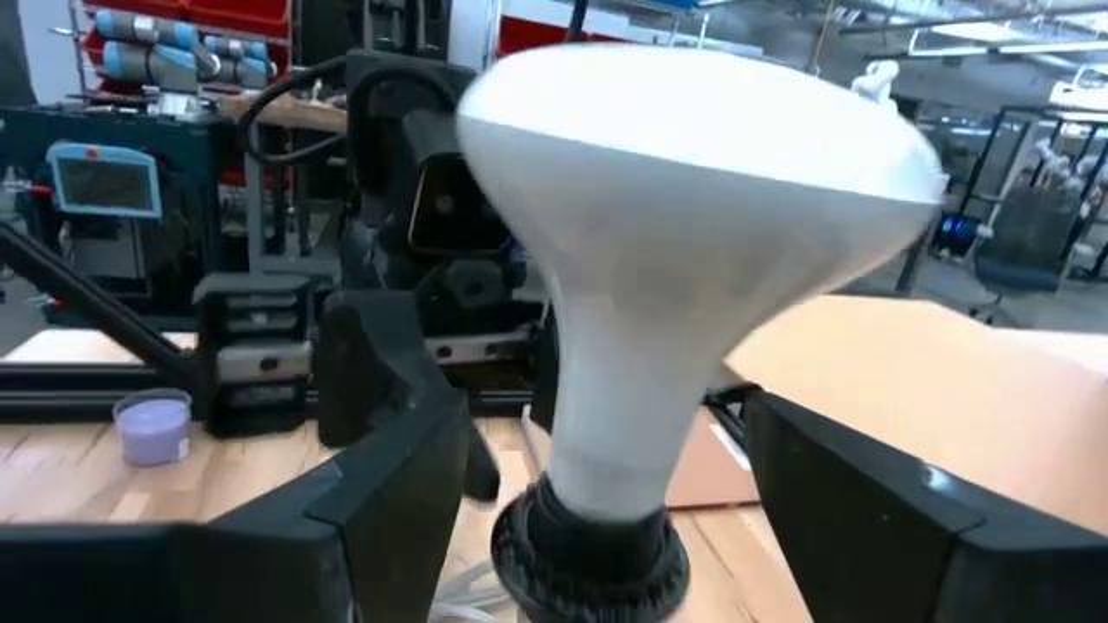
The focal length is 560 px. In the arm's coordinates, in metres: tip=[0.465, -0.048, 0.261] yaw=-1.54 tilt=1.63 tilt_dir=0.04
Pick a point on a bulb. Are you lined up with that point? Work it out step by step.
Bulb: at (702, 182)
Where the gripper would land if it went straight down: (613, 406)
Offset right in the picture ≈ 0.006 m
Offset up in the picture ≈ -0.013 m, after correcting for the viewing angle (in raw pixels, the point is above the landing spot)
Picture right, in the arm's axes = (cos(yaw), sin(yaw)) = (cos(-1.54), sin(-1.54)) = (0.031, -1.000)
Picture up, in the arm's axes = (-sin(yaw), cos(yaw)) = (1.000, 0.031)
Move = offset right × picture right + offset up × picture up = 0.006 × (0.031, -1.000) + (-0.013) × (1.000, 0.031) = (-0.013, -0.006) m
Goal = tip + move = (0.465, -0.048) + (-0.013, -0.006) = (0.452, -0.054) m
Length of the move = √((-0.013)² + (-0.006)²) = 0.014 m
Lined up (within 0.02 m)? 0.014 < 0.02, so yes
